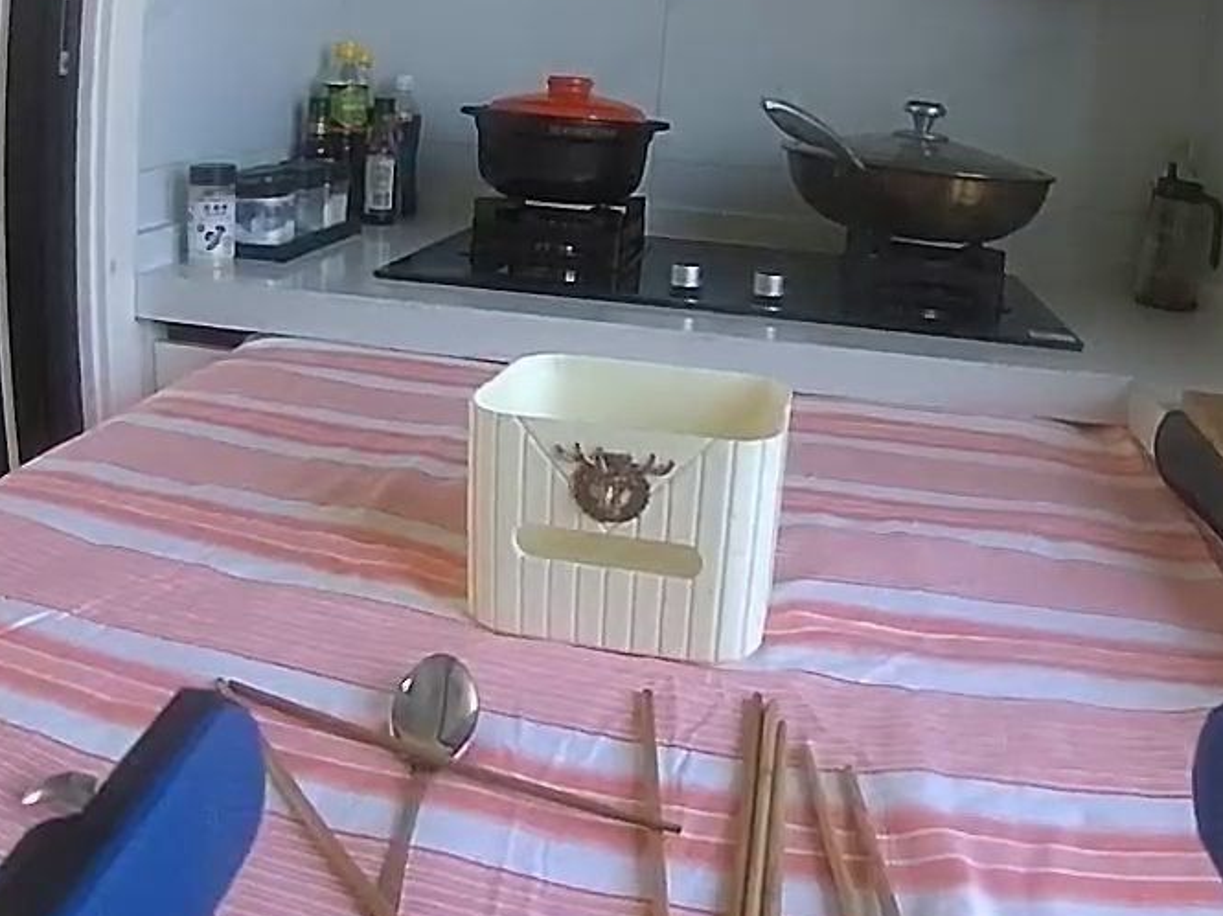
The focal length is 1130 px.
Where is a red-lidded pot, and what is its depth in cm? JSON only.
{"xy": [565, 140], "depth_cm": 126.5}
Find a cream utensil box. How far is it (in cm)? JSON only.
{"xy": [629, 504], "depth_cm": 55.7}
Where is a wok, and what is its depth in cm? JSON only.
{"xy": [920, 188], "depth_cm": 118.7}
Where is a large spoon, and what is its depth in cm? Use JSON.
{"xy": [420, 771], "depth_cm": 45.3}
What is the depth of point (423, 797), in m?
0.44
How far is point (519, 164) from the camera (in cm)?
128.5
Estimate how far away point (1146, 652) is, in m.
0.61
